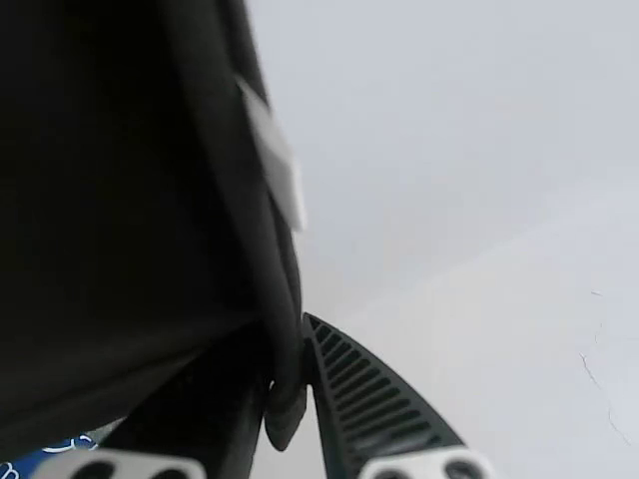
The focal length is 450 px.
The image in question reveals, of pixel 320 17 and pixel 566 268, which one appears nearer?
pixel 320 17

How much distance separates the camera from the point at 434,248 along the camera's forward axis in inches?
22.59

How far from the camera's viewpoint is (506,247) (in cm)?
56.3

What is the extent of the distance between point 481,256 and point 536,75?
8.67 inches

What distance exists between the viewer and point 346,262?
60.7 cm

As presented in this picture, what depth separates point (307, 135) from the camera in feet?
1.77

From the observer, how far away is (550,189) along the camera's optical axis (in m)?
0.55

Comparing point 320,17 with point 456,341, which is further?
point 456,341

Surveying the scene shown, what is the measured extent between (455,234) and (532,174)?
0.12 meters

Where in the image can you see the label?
(272,154)

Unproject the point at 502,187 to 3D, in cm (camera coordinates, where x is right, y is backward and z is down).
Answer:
(21.2, -55.1, -6.5)

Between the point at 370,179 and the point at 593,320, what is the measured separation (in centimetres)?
31.5

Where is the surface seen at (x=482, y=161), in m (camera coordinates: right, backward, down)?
(0.186, -0.545, -0.095)

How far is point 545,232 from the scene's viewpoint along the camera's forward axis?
557 mm

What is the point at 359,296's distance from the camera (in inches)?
24.03

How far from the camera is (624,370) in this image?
0.53m

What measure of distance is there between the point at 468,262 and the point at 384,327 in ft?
0.45
